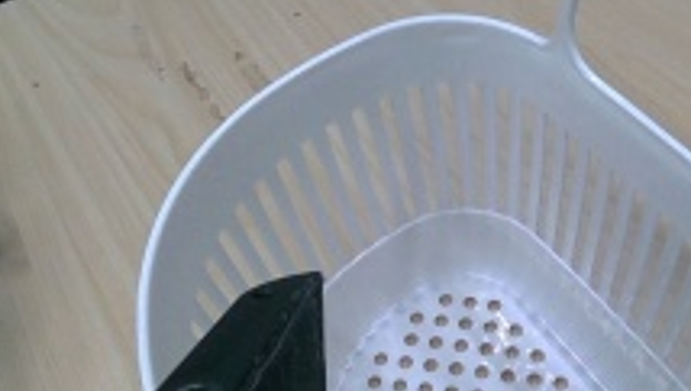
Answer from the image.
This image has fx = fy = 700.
### What is the depth value of the basket seen at (266, 205) (millimetres)? Use a full sentence.
Relative to the camera, the basket seen at (266, 205) sits at a depth of 181 millimetres.

### Based on this photo, what's the distance between the basket seen at (266, 205) and the spot at pixel (498, 273) (millimetres)? Use a full sentence.
In the real scene, the basket seen at (266, 205) and the spot at pixel (498, 273) are separated by 91 millimetres, point to point.

### Estimate depth: the spot at pixel (324, 127). [millimetres] Use a full sentence.
The spot at pixel (324, 127) is at a depth of 185 millimetres.

### Give me the range from the camera to the spot at pixel (682, 153). [millimetres] Use a full sentence.
The spot at pixel (682, 153) appears at a camera distance of 134 millimetres.

### How far away from the viewer does the spot at pixel (8, 163) sit (millimetres)? Use a full sentence.
In this image, the depth of the spot at pixel (8, 163) is roughly 327 millimetres.

